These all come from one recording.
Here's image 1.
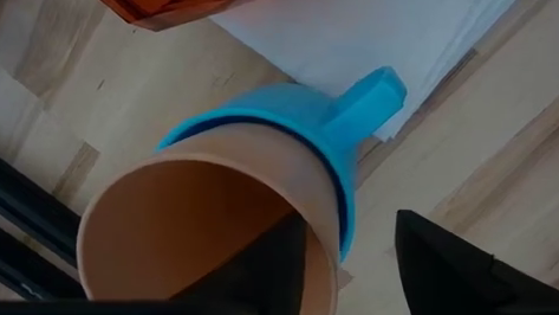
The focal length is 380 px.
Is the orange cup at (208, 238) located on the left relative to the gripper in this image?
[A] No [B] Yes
[B]
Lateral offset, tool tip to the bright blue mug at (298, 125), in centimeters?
1.9 centimeters to the left.
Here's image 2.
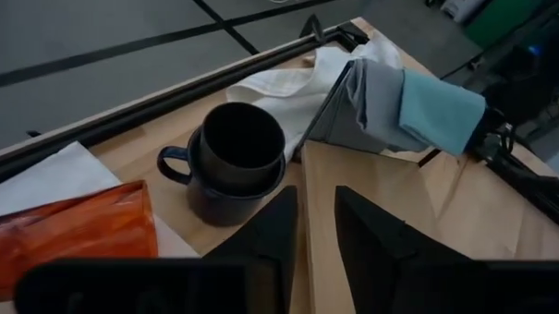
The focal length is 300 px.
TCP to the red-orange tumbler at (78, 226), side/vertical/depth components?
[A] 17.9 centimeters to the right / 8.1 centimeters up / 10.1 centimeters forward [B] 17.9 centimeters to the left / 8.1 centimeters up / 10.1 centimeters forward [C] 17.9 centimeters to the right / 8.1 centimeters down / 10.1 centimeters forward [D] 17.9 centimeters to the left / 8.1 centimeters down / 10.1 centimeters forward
[D]
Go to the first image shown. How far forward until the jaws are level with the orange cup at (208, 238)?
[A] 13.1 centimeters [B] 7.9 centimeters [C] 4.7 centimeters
[C]
